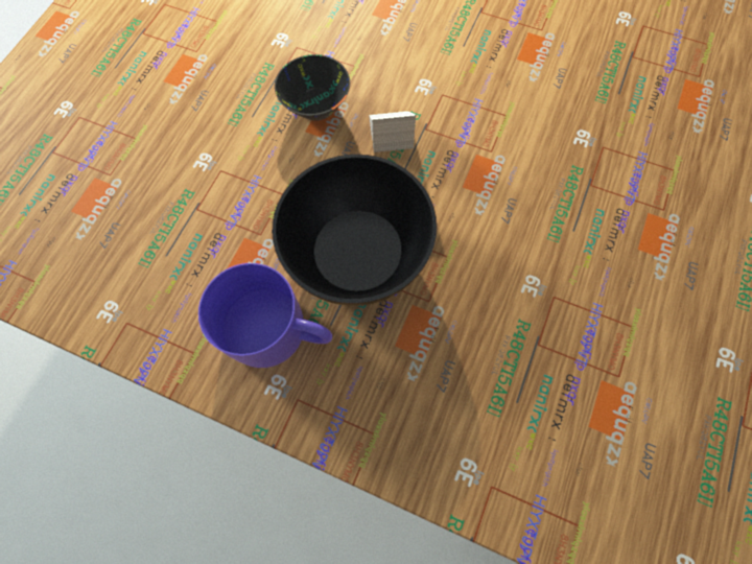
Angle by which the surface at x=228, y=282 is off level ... 89 deg
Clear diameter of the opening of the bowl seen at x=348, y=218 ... 15.2 centimetres
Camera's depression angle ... 70 deg
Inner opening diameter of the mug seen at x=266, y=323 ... 8.5 centimetres
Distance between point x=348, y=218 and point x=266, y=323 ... 14.4 centimetres
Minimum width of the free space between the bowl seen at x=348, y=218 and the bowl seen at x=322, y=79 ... 8.3 centimetres
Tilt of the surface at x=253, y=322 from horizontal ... 0 deg
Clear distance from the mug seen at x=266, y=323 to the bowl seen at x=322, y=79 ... 19.8 centimetres
